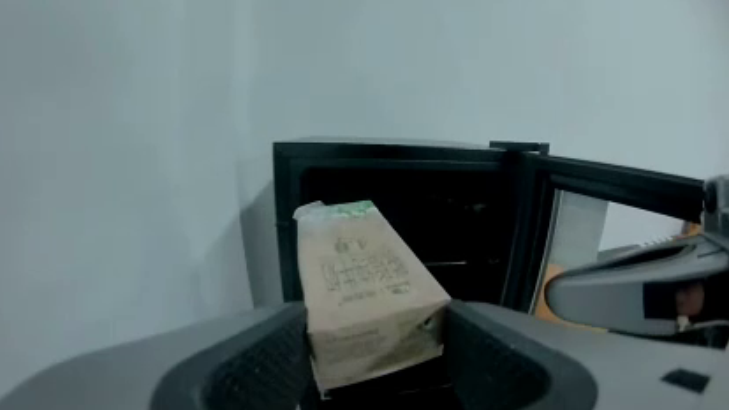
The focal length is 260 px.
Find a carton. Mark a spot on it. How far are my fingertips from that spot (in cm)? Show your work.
Where the fingertips would meet: at (389, 297), depth ≈ 11.0 cm
Carton: at (363, 289), depth ≈ 9.8 cm
Forward = object depth - fingertip depth = 9.8 - 11.0 = -1.2 cm
Right of the fingertips ≈ -1.1 cm
Down from the fingertips ≈ -0.9 cm
Total distance = √(forward² + right² + down²) = √((-1.2)² + (-1.1)² + (-0.9)²) = 1.9 cm
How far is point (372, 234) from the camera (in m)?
0.12
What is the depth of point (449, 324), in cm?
9.0
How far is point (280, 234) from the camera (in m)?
0.36
